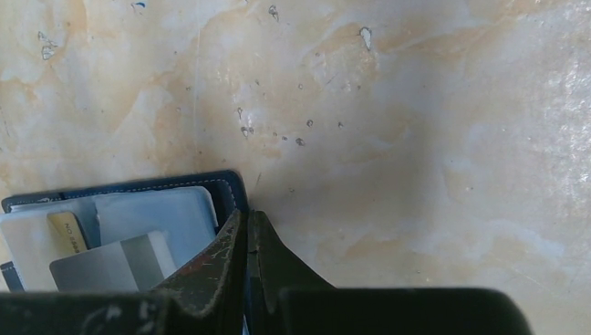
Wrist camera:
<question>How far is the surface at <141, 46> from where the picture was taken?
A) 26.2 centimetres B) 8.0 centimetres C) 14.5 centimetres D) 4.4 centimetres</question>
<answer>C) 14.5 centimetres</answer>
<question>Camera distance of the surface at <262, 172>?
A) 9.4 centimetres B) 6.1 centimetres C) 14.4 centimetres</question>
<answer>C) 14.4 centimetres</answer>
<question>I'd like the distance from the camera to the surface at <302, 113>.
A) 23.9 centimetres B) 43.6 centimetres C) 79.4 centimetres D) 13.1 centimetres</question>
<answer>D) 13.1 centimetres</answer>
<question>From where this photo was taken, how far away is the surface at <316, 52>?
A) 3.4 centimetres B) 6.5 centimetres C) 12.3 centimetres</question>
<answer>C) 12.3 centimetres</answer>
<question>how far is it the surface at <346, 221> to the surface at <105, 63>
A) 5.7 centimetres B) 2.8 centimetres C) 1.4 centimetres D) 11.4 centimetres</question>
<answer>D) 11.4 centimetres</answer>
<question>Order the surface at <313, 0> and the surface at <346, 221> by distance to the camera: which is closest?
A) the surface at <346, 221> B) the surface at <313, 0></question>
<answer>B) the surface at <313, 0></answer>
